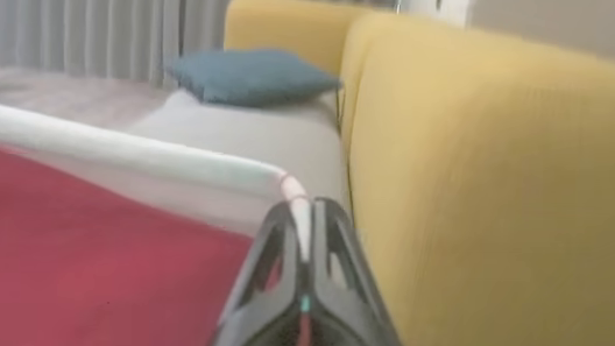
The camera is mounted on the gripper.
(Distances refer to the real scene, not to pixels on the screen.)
The direct distance between the spot at (525, 329) and the spot at (36, 13) works out to 401 centimeters.
Looking through the camera, the spot at (538, 267) is about 57 centimeters away.
The distance between the lens and the spot at (248, 59) is 194 centimeters.
Seen from the camera, of the spot at (525, 329) and the spot at (206, 14) the further one is the spot at (206, 14).
Seen from the camera, the spot at (36, 13) lies at a depth of 381 centimeters.
